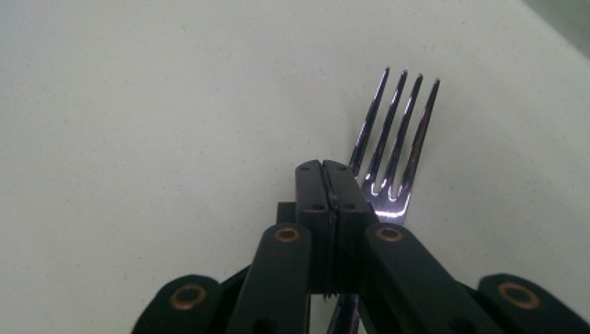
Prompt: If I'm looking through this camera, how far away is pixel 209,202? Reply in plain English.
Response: It's roughly 117 mm from the lens.

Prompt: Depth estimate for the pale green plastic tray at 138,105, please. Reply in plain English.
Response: Its depth is about 129 mm.

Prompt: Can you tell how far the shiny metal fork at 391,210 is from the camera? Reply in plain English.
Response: Maybe 112 mm.

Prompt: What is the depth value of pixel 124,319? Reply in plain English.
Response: It's roughly 109 mm from the lens.

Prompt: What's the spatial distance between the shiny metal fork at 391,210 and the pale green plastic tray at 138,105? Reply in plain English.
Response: About 113 mm apart.

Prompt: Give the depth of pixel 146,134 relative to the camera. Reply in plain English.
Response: The camera is 126 mm from pixel 146,134.

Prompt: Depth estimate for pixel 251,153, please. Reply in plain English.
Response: I'd estimate 121 mm.

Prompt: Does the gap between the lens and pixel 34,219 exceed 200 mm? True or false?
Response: False.

